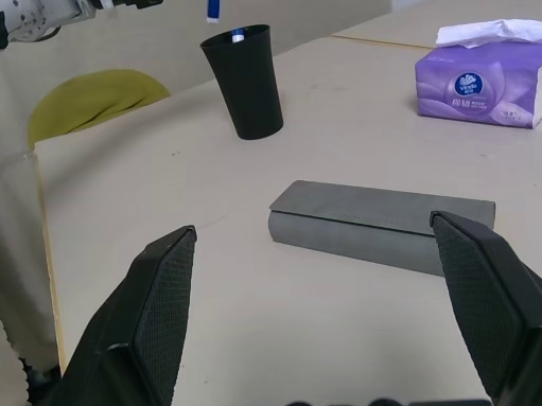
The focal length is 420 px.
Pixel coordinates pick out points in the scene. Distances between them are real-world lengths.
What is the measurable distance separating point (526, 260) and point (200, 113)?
1.685 ft

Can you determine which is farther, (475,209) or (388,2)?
(388,2)

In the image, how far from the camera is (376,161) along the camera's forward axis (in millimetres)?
418

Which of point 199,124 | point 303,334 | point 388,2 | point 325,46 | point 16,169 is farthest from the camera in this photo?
point 388,2

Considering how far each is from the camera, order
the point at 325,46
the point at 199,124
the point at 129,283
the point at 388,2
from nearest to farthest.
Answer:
1. the point at 129,283
2. the point at 199,124
3. the point at 325,46
4. the point at 388,2

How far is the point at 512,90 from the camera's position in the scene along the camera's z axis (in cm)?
38.8

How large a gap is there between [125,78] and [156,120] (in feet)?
1.455

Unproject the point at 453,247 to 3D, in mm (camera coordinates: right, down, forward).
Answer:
(50, 12, 113)

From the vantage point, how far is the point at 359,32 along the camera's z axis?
86.2 cm

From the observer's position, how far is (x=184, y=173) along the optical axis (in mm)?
501

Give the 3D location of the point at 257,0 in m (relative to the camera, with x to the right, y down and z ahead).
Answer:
(-0.037, -0.560, 1.163)

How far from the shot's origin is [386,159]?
1.362 feet

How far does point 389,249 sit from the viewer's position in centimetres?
29.3

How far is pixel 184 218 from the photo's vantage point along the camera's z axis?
0.416 m

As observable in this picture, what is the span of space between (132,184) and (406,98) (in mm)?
358

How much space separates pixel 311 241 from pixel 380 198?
0.062 m

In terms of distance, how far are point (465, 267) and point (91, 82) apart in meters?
1.097

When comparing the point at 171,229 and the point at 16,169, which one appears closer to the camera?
the point at 171,229

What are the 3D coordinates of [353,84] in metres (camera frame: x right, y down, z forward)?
(0.121, -0.173, 0.609)

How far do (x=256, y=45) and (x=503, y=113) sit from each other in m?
0.270

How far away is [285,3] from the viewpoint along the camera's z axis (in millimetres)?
1204

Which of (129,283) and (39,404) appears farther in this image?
(39,404)

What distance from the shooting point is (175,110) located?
70.9 cm
